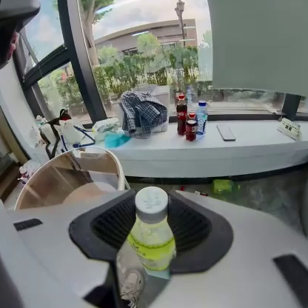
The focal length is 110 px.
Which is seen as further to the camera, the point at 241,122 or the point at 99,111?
the point at 99,111

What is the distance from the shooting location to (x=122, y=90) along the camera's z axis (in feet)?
2.456

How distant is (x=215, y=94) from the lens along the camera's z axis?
0.703 meters

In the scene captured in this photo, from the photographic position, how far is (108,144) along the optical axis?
674 mm

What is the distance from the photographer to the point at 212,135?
0.628m

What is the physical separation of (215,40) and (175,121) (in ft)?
1.857

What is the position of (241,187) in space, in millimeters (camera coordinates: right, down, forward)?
(653, 275, 724)

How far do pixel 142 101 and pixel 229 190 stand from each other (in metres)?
0.815

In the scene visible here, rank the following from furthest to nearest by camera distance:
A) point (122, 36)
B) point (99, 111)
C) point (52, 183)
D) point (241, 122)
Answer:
1. point (99, 111)
2. point (241, 122)
3. point (52, 183)
4. point (122, 36)

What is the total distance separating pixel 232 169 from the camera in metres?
0.663

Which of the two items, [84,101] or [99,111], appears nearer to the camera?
[84,101]

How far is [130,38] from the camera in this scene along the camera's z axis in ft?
1.486

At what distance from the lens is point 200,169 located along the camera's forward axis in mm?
690

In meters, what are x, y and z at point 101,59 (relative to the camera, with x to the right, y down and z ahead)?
(-0.375, -0.647, 0.564)

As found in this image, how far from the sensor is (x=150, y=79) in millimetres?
665

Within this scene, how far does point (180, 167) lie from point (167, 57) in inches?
27.43

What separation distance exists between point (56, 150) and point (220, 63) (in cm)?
131.0
